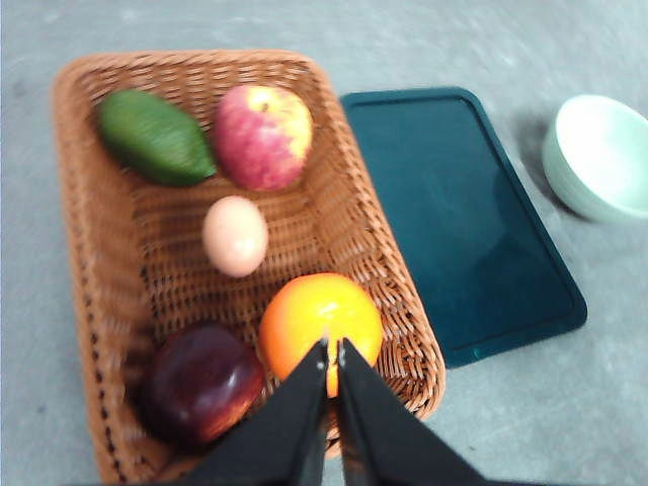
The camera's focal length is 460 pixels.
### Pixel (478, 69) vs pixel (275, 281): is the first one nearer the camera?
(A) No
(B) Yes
A

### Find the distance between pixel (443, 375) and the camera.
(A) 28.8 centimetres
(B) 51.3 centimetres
A

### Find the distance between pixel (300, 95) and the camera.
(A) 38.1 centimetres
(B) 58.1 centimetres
A

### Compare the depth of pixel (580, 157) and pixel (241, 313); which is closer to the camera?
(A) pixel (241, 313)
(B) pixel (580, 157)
A

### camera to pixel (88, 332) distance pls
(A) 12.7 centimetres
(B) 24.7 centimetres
B

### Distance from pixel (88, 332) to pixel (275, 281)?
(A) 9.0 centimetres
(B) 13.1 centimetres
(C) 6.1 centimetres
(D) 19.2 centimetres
B

